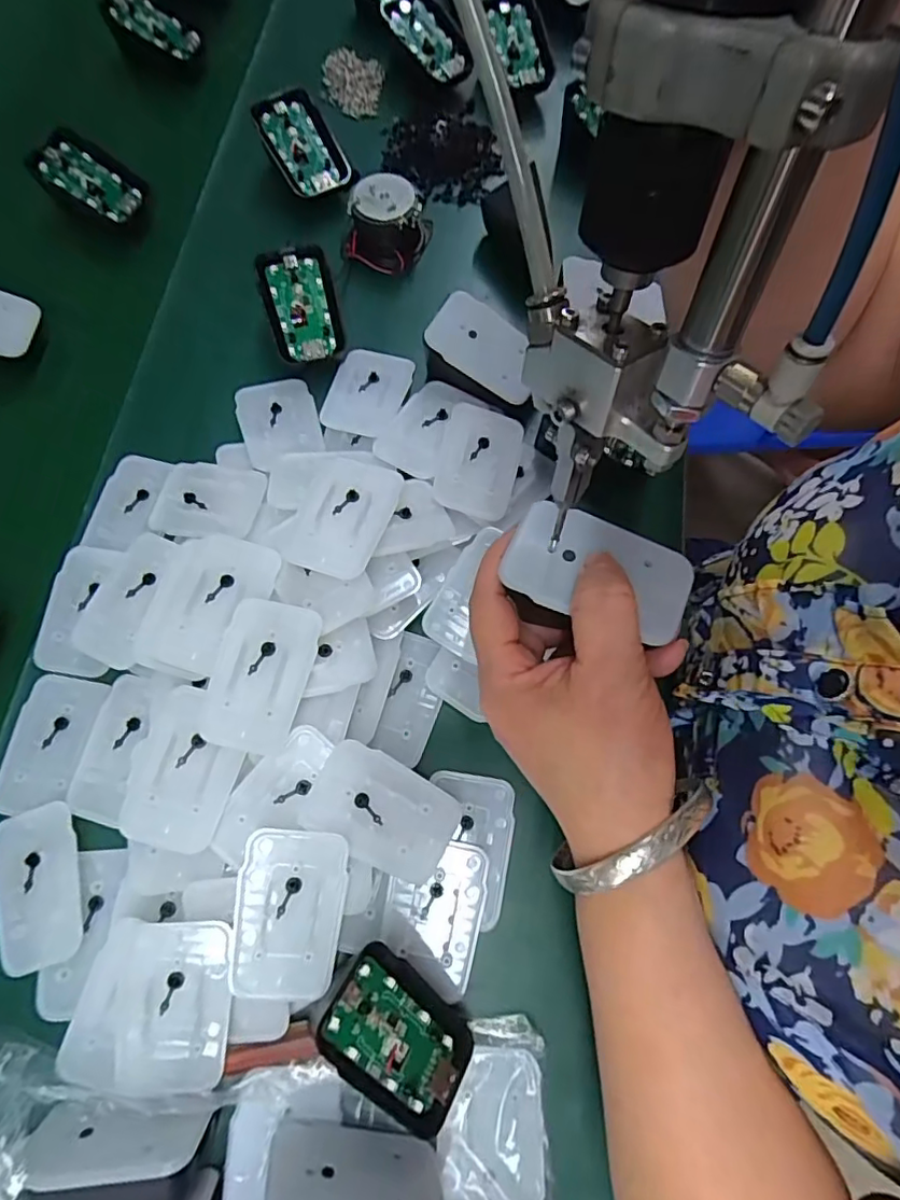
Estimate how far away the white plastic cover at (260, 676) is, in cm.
28.7
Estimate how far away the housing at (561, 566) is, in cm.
23.4
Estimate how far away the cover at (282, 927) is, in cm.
26.4
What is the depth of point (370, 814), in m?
0.280
